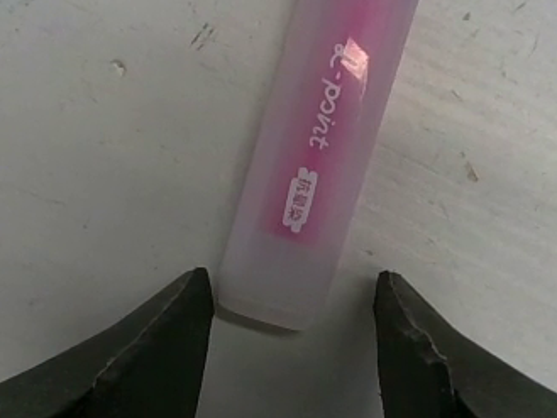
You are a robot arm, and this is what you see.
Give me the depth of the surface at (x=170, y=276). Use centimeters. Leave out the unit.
15.1
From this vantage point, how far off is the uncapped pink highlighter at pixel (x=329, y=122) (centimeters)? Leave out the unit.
13.4
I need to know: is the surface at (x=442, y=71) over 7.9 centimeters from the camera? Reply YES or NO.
YES.
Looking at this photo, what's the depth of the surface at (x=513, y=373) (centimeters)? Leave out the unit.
8.9
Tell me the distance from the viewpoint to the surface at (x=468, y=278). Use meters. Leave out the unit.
0.147
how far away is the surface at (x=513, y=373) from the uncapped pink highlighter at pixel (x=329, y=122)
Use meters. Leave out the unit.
0.064
